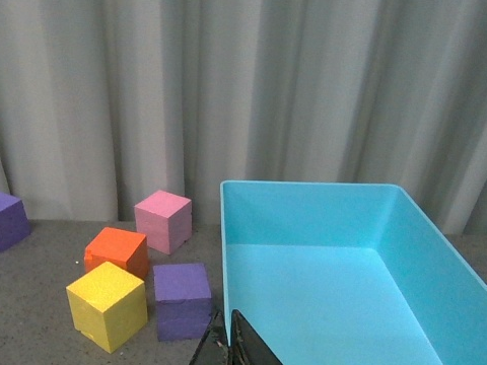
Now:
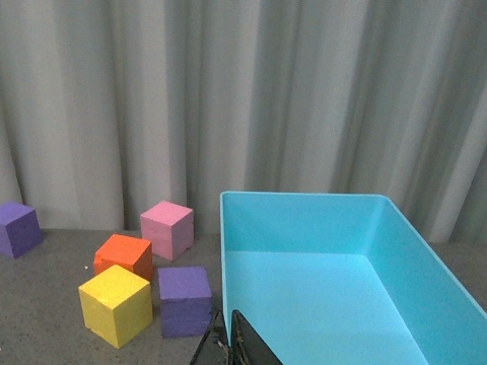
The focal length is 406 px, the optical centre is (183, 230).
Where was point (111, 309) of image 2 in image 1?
[101, 312]
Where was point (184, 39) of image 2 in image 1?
[181, 13]
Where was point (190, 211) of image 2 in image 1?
[188, 201]
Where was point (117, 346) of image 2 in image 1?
[108, 350]
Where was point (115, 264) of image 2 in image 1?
[106, 260]
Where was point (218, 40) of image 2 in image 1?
[218, 14]
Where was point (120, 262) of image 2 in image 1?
[112, 258]
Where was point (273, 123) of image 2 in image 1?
[277, 106]
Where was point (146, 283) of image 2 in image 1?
[140, 282]
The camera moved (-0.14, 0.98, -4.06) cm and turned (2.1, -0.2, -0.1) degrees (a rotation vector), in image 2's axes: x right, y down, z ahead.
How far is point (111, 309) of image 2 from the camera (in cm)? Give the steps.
In image 1: (101, 312)
Lens distortion: small
With the camera's turn undone = (101, 312) rotated by (-2.1, 0.2, 0.1) degrees = (102, 327)
Parallax in y = 327 - 309 = 18 px
Pixels from centre = 327 - 230 = 97 px
Depth = (focal length * move down - pixels from centre * move ahead) / parallax = (406 * 0.98 - 97 * (-4.06)) / 18 = (397.88 - (-393.82)) / 18 = 791.7 / 18 = 44.0 cm
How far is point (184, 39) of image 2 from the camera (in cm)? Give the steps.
In image 1: (181, 13)
Lens distortion: small
With the camera's turn undone = (181, 13) rotated by (-2.1, 0.2, 0.1) degrees = (183, 32)
Parallax in y = 32 - 39 = -7 px, too small to triangulate
Estimated depth ~ 56.5 cm
